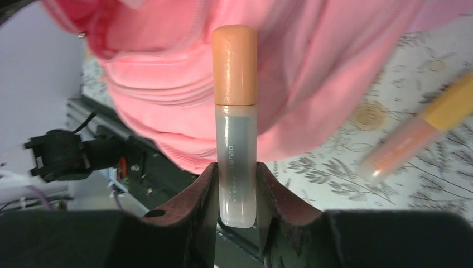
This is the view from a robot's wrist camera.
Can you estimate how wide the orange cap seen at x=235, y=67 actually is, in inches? 0.9 inches
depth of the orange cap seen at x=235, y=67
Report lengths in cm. 12.3 centimeters
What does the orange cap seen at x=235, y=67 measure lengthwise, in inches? 1.6 inches
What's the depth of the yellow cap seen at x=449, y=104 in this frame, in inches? 7.1 inches
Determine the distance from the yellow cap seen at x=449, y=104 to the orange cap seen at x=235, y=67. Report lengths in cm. 17.3 centimeters
